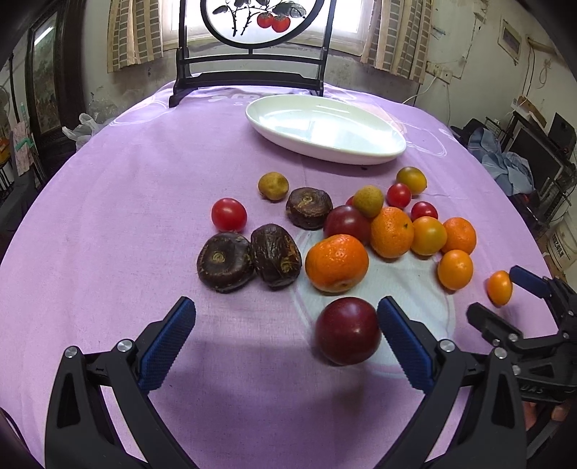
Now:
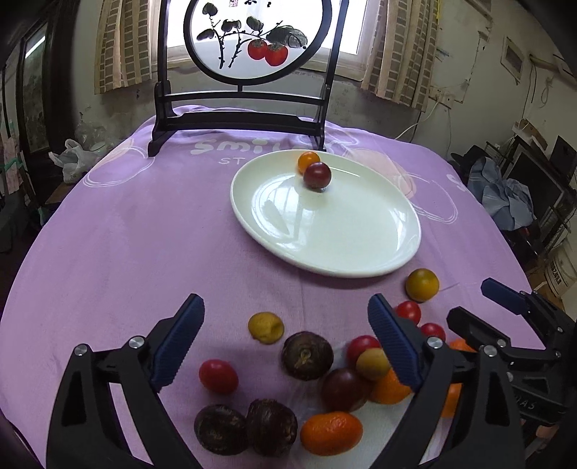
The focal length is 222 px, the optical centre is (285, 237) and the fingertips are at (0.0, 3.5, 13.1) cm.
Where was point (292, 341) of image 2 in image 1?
[296, 191]
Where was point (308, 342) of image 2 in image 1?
[310, 191]
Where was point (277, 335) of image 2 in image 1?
[282, 189]
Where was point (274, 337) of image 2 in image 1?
[280, 190]
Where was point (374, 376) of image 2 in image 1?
[371, 212]
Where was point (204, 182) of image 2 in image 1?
[222, 115]
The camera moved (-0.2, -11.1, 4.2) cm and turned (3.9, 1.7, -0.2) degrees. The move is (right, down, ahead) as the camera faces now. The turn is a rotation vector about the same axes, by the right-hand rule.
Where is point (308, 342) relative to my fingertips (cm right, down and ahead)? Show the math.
In image 1: (310, 191)
Lens distortion: too large to triangulate
Estimated depth ≈ 15.9 cm
Right of the camera ≈ 1.8 cm
Down from the camera ≈ 8.2 cm
Offset = (right, down, depth) − fingertips = (1.8, 8.2, 15.9) − (0.0, 3.5, 13.1) = (1.8, 4.7, 2.8) cm
Between the fingers? no
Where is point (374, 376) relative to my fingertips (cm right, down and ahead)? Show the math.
In image 1: (371, 212)
Lens distortion: too large to triangulate
Estimated depth ≈ 12.5 cm
Right of the camera ≈ 6.3 cm
Down from the camera ≈ 9.8 cm
Offset = (right, down, depth) − fingertips = (6.3, 9.8, 12.5) − (0.0, 3.5, 13.1) = (6.3, 6.3, -0.6) cm
Between the fingers? no
